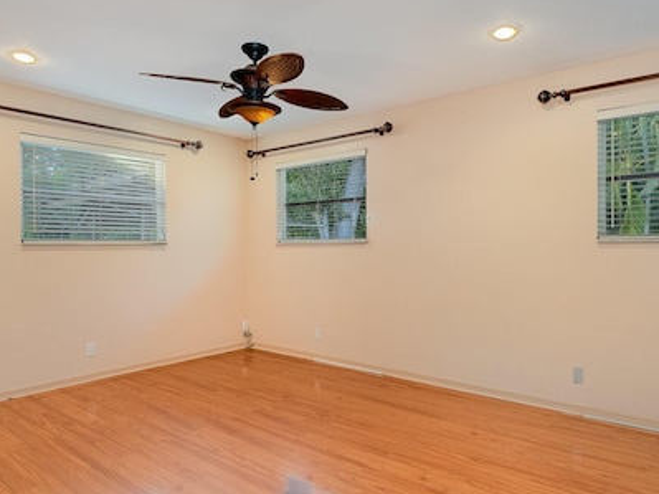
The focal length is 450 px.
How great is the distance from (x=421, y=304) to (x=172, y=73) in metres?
2.91

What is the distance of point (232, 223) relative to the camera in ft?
18.4

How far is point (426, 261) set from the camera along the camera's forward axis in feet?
13.7

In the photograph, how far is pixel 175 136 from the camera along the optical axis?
16.4 ft

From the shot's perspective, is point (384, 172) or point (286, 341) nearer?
point (384, 172)

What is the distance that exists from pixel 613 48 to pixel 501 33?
888 mm

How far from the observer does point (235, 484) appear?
2415 mm

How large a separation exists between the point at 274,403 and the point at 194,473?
1157 millimetres

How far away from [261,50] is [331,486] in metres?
2.57

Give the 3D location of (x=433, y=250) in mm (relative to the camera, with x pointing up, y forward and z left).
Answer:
(-27, 4119, -968)

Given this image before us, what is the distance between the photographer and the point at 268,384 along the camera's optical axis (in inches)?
165

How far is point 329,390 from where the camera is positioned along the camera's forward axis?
400cm

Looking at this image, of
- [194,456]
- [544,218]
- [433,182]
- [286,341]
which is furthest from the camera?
[286,341]

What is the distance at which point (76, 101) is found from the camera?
13.9 feet

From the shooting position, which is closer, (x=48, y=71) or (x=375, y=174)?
(x=48, y=71)

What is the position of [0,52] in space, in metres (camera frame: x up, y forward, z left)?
(1.38, 3.21, 2.31)

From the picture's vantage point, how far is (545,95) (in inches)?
134

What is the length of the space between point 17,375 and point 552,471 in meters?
4.11

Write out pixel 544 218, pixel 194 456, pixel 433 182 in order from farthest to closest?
pixel 433 182
pixel 544 218
pixel 194 456

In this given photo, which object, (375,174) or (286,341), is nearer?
(375,174)

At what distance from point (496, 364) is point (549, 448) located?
3.29 ft

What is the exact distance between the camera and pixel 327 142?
4.91m

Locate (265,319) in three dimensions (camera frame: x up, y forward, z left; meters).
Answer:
(-0.89, 5.56, 0.78)
